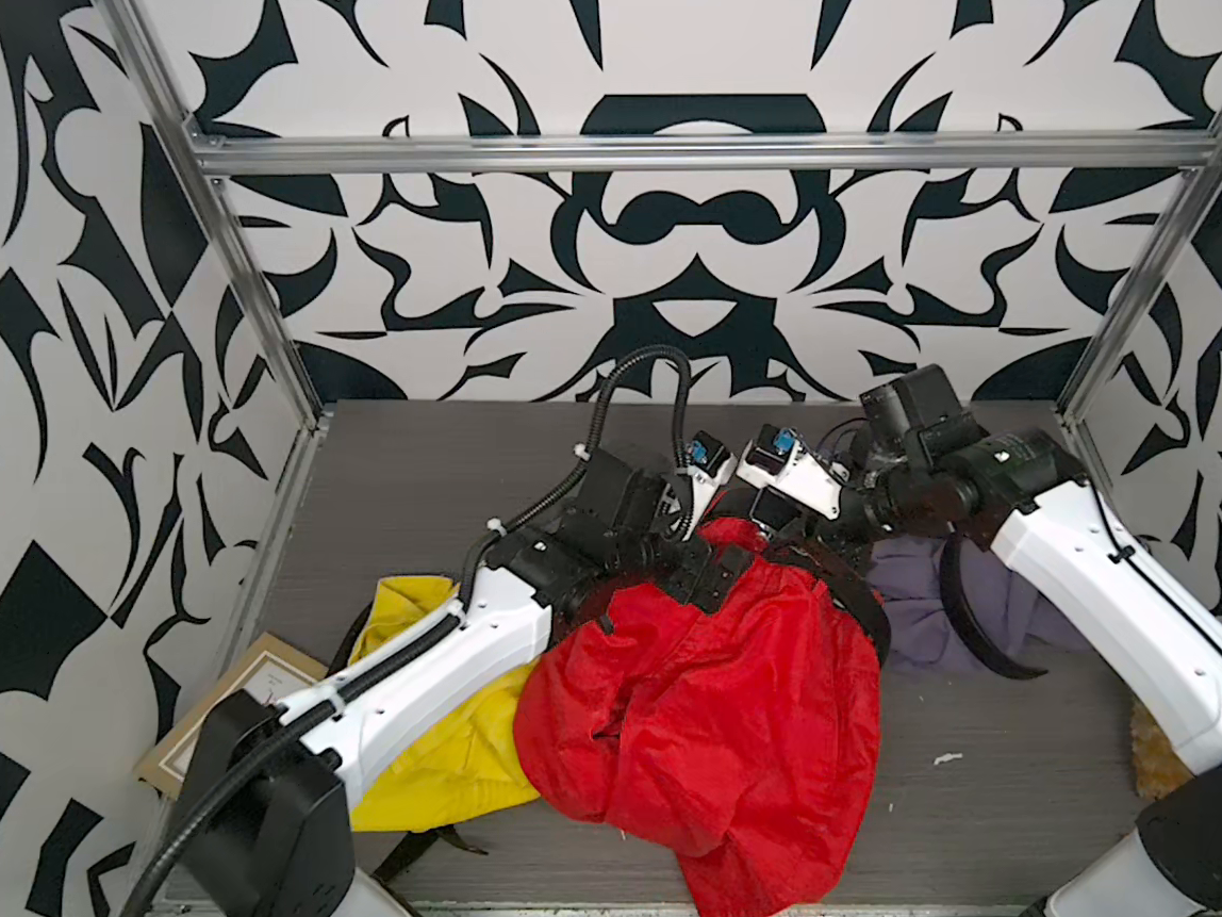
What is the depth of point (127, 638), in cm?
87.6
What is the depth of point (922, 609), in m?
0.960
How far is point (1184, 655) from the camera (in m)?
0.462
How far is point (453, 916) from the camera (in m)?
0.809
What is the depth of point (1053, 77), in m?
0.894
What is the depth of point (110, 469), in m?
0.830
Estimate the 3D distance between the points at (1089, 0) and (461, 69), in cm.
66.0
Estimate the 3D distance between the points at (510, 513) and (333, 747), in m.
0.234
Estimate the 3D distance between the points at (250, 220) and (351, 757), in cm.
82.9
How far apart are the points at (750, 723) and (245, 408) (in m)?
0.814
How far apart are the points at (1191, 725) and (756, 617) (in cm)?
38.2
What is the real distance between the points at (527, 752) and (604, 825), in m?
0.104
